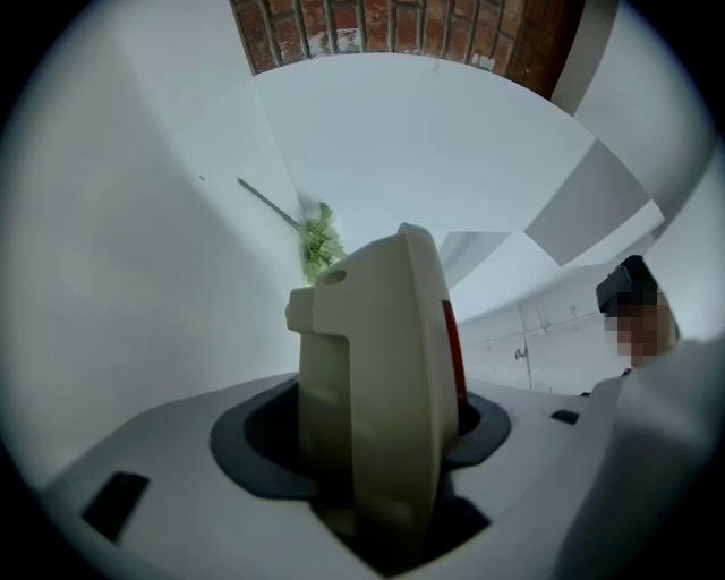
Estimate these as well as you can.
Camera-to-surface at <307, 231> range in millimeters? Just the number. 379
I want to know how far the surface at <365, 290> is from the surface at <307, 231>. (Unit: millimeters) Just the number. 357
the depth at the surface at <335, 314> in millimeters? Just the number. 80
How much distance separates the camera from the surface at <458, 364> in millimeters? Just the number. 61
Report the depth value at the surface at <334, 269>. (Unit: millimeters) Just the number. 87
